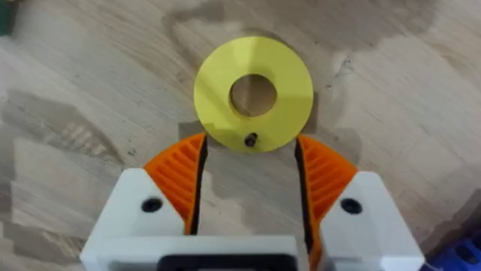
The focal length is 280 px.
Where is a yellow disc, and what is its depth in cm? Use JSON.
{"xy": [259, 56], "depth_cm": 19.9}
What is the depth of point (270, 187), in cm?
25.2
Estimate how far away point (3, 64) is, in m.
0.221
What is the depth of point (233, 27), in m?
0.207
